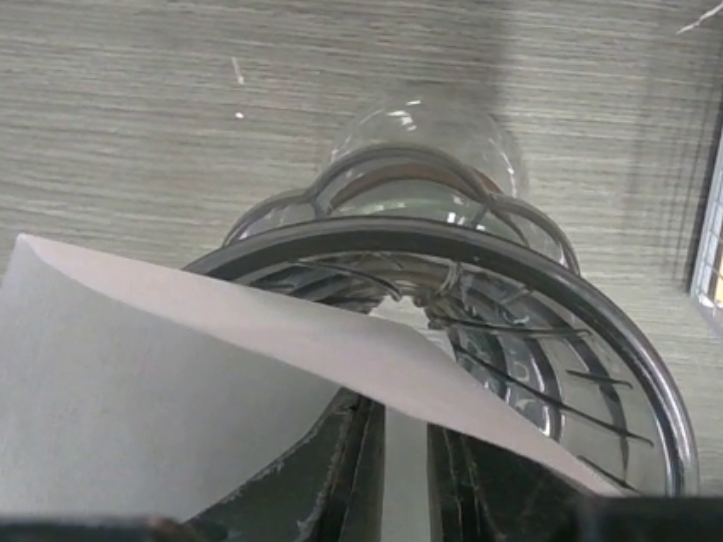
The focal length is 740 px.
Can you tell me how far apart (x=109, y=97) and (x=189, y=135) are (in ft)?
0.116

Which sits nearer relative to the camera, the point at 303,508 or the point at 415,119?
the point at 303,508

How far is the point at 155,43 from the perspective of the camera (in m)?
0.306

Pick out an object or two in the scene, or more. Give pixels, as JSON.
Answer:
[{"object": "folded white paper coffee filter", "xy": [128, 400]}, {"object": "clear ribbed dripper", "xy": [587, 357]}]

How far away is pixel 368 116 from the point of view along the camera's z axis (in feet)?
1.005

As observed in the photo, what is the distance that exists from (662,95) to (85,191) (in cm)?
24.7

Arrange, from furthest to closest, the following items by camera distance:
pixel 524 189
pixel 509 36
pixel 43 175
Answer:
1. pixel 43 175
2. pixel 524 189
3. pixel 509 36

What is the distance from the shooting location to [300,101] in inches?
12.10

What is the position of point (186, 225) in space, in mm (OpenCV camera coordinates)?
(-76, -20, 331)

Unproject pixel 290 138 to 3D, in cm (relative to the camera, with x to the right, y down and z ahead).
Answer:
(-2.9, -5.5, 31.4)

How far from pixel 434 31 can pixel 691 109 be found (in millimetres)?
109

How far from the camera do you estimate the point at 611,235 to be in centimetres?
31.3

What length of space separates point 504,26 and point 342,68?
2.62 inches

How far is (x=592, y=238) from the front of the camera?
0.314 metres

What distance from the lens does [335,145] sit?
31.2 cm

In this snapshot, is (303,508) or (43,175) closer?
(303,508)

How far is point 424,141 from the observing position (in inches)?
12.06

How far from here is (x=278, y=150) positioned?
0.316m
